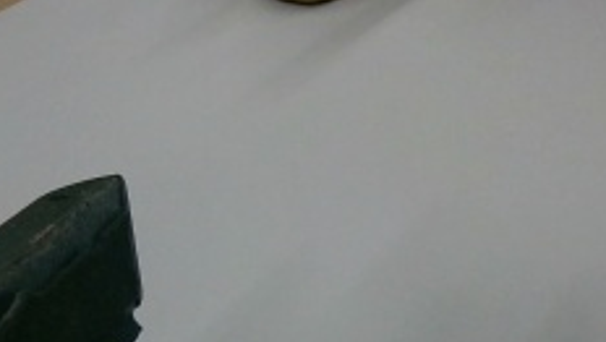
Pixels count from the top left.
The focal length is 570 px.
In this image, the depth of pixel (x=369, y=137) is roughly 21 cm.
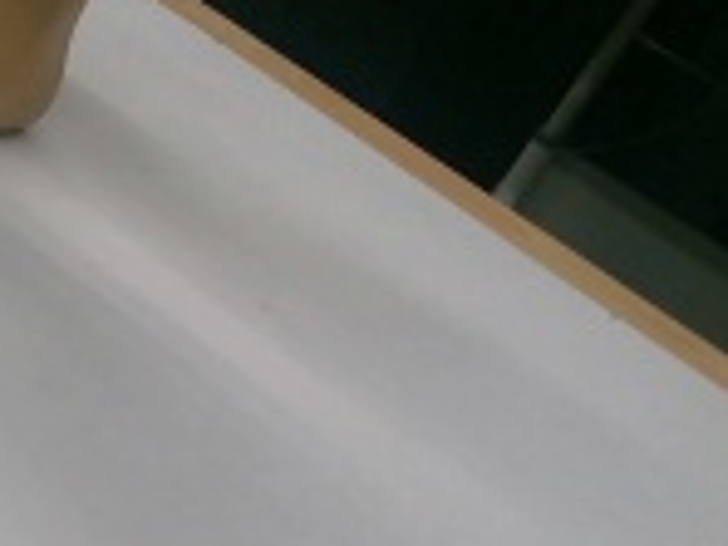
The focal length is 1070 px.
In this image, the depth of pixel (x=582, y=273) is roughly 53 cm.
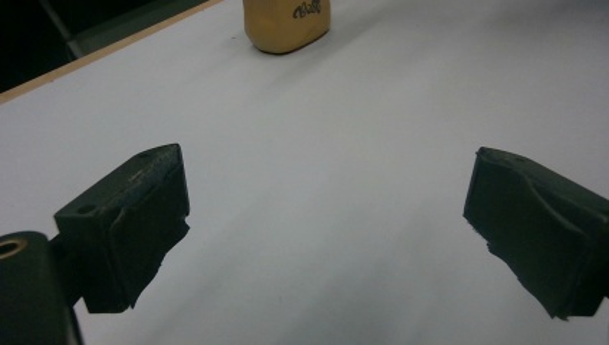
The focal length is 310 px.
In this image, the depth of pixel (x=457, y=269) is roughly 13 cm.
